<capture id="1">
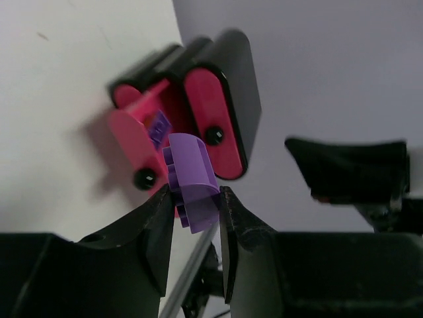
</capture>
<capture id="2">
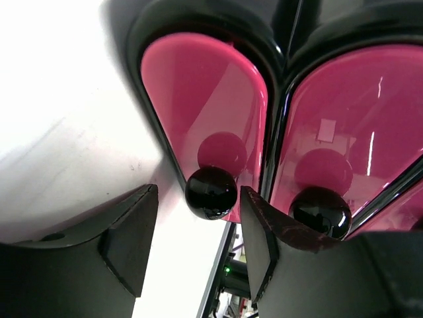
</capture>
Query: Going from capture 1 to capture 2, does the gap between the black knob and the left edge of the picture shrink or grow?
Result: Grow
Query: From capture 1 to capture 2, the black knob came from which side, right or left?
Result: Left
